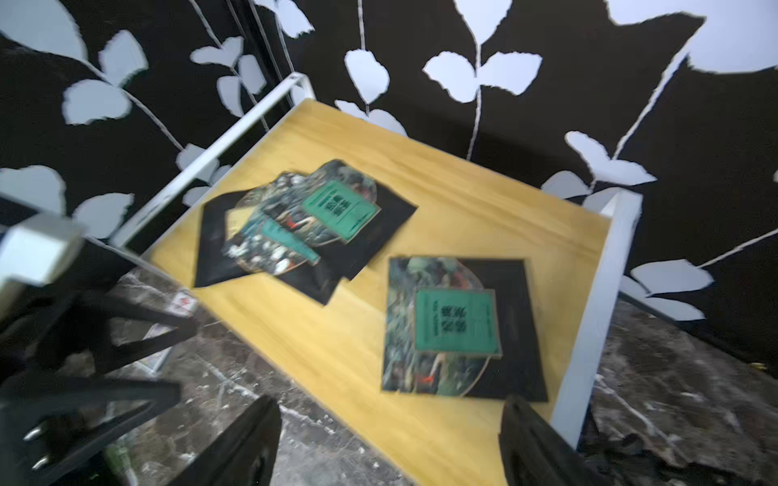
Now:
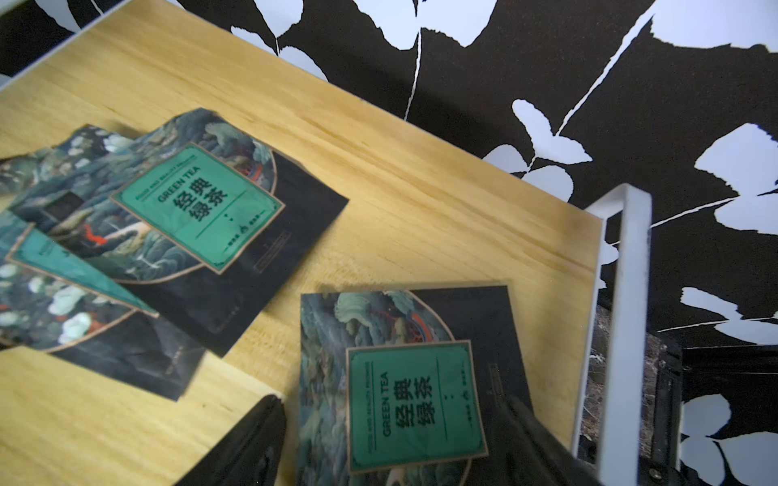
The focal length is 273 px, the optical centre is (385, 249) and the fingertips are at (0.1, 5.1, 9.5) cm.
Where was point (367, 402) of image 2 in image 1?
[424, 315]
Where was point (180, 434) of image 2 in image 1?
[326, 323]
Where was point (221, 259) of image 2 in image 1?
[348, 235]
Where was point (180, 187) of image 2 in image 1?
[329, 199]
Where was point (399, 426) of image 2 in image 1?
[443, 331]
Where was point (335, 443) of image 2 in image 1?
[406, 336]
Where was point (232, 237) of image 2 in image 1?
[354, 224]
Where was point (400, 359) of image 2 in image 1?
[446, 295]
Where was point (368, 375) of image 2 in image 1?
[426, 301]
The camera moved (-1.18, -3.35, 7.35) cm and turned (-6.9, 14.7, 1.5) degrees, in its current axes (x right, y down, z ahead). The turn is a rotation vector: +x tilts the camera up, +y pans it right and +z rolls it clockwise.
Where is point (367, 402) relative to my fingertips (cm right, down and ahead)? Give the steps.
Match in image 1: (424, 315)
Lens distortion: small
Without the rotation = (424, 315) rotated by (6.9, -14.7, -1.5) degrees = (355, 281)
Shift in y = 281 - 402 = -121 px
Pixels from centre = 281 - 249 = 32 px
Depth = (focal length * move down - pixels from centre * move ahead) / shift = (273 * (-3.35) - 32 * 7.35) / (-121) = (-914.55 - 235.2) / (-121) = -1149.75 / (-121) = 9.5 cm
Right of the camera ~ -0.6 cm
Down from the camera ~ 5.0 cm
Offset = (right, down, depth) - fingertips = (-0.6, 5.0, 9.5) - (0.1, 5.1, 9.5) = (-0.7, -0.1, 0.0) cm
Between the fingers? yes
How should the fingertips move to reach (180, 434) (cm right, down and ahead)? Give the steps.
Match in image 1: (326, 323)
Lens distortion: small
Without the rotation = (326, 323) rotated by (6.9, -14.7, -1.5) degrees = (251, 296)
Shift in y = 296 - 434 = -138 px
Pixels from centre = 296 - 249 = 47 px
Depth = (focal length * move down - pixels from centre * move ahead) / shift = (273 * (-3.35) - 47 * 7.35) / (-138) = (-914.55 - 345.45) / (-138) = -1260 / (-138) = 9.1 cm
Right of the camera ~ -6.9 cm
Down from the camera ~ 5.8 cm
Offset = (right, down, depth) - fingertips = (-6.9, 5.8, 9.1) - (0.1, 5.1, 9.5) = (-7.0, 0.7, -0.4) cm
Between the fingers? no
